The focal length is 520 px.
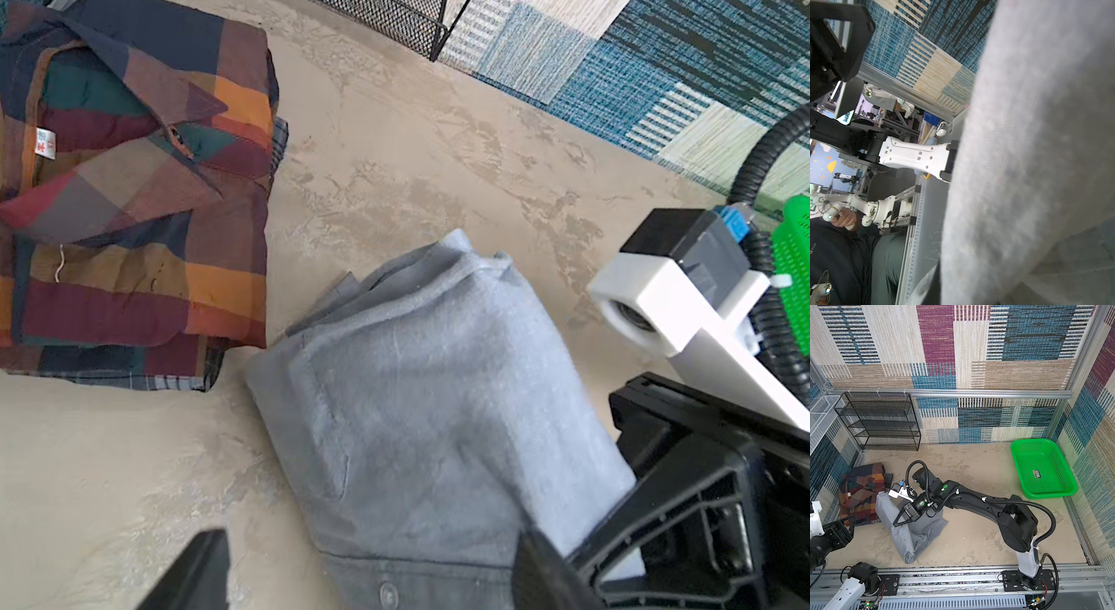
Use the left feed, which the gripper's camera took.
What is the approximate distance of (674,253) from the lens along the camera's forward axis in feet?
0.61

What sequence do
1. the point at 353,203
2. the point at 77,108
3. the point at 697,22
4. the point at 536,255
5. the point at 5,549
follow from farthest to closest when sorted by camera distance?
the point at 697,22, the point at 536,255, the point at 353,203, the point at 77,108, the point at 5,549

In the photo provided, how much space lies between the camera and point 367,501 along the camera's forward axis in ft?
0.88

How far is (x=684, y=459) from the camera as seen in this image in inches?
8.39

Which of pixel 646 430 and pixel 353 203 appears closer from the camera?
pixel 646 430

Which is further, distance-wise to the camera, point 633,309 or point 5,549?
point 5,549

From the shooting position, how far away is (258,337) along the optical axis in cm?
38.5

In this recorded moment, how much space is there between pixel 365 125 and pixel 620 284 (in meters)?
0.47

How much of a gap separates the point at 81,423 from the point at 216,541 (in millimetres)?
332

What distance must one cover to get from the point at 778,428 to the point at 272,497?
0.32m

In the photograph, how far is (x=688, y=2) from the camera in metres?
0.67

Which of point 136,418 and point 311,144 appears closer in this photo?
point 136,418

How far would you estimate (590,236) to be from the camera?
2.250 ft

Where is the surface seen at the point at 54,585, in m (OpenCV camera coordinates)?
(-0.218, 0.162, 0.318)

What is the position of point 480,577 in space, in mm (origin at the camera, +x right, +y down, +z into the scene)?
(29, 102, 221)

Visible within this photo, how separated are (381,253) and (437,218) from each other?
0.09 m

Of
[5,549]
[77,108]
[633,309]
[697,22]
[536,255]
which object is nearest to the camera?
[633,309]

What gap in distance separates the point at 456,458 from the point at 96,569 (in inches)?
10.24

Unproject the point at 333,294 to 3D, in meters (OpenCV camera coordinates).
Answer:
(-0.068, -0.010, 0.471)

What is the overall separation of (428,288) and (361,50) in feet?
1.69

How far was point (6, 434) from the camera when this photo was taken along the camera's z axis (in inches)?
13.20

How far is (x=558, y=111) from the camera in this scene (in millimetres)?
808

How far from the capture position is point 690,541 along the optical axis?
22.3 cm
